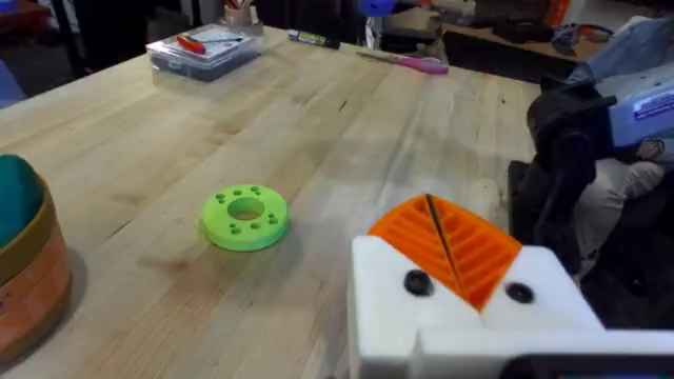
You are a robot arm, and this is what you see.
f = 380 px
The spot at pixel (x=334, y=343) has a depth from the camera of 30.8 cm.
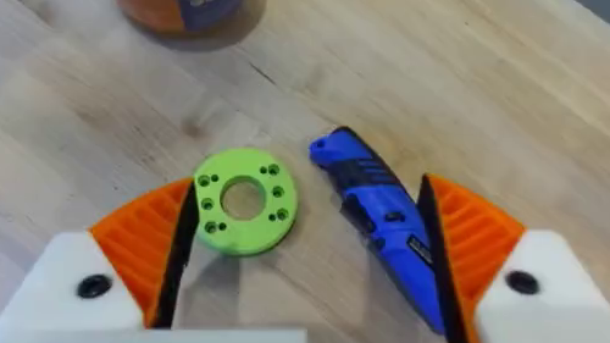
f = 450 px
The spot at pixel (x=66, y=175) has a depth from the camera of 36.2 cm.
